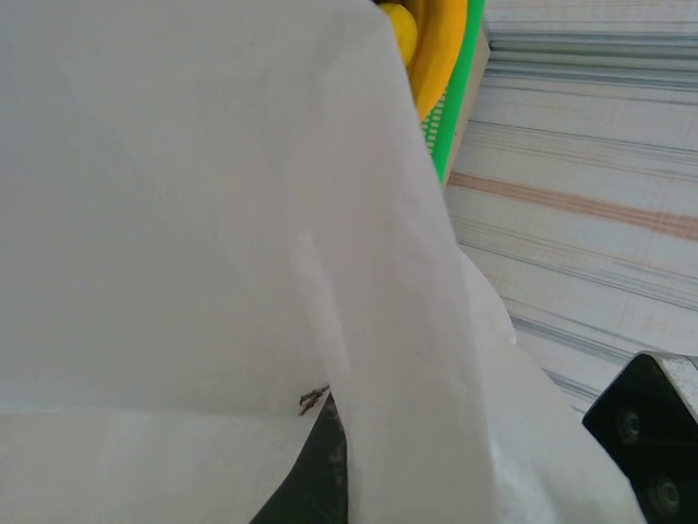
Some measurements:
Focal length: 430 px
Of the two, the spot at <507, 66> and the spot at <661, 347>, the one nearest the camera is the spot at <661, 347>.
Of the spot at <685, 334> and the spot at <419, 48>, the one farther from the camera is the spot at <685, 334>.
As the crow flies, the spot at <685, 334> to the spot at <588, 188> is two hundred seventy-two millimetres.
